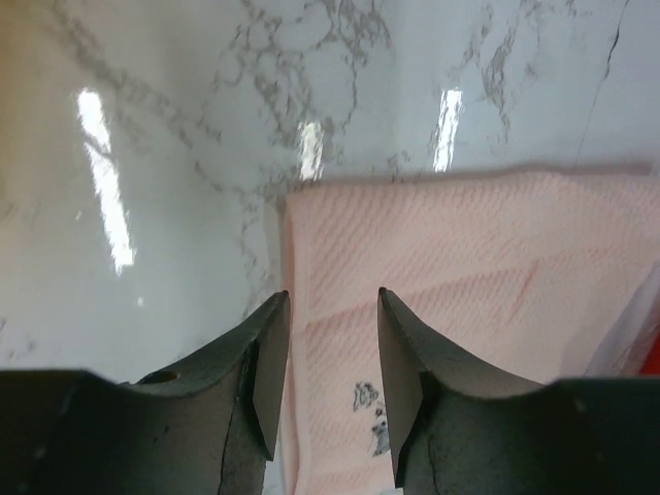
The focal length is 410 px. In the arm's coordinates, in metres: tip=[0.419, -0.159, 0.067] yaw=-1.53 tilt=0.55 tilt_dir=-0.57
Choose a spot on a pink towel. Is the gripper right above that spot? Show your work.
Pink towel: at (521, 265)
Going straight down, the gripper lands at: (293, 240)
Offset right in the image ≈ 0.151 m
Offset up in the image ≈ -0.042 m
Image right, in the arm's axes = (cos(yaw), sin(yaw)) = (cos(-1.53), sin(-1.53)) = (0.041, -0.999)
Image up, in the arm's axes = (-sin(yaw), cos(yaw)) = (0.999, 0.041)
Move = offset right × image right + offset up × image up = 0.151 × (0.041, -0.999) + (-0.042) × (0.999, 0.041) = (-0.036, -0.153) m
New position = tip + move = (0.419, -0.159) + (-0.036, -0.153) = (0.383, -0.312) m
Distance to move = √((-0.036)² + (-0.153)²) = 0.157 m
Lined up (within 0.02 m)? 0.157 ≥ 0.02, so no
